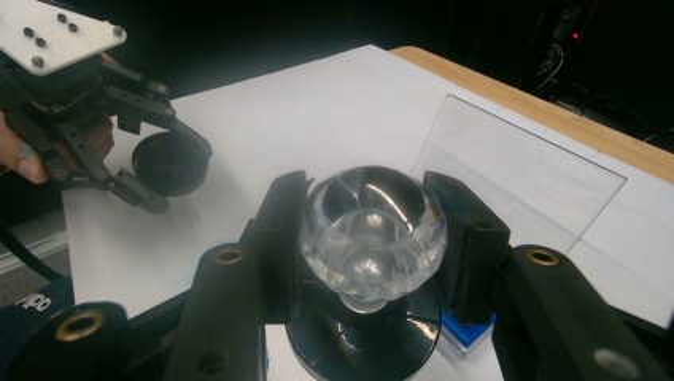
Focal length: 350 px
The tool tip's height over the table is 6 inches.
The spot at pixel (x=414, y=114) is 0 inches above the table.
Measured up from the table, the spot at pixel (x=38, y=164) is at 3 inches.
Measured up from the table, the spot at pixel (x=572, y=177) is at 3 inches.
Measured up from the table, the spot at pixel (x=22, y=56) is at 6 inches.
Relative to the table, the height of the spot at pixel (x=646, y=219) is 0 inches.
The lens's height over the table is 9 inches.
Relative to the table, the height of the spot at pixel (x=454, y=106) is 3 inches.
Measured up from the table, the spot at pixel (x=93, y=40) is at 6 inches.
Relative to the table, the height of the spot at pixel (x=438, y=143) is 2 inches.
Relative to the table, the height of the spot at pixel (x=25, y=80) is 5 inches.
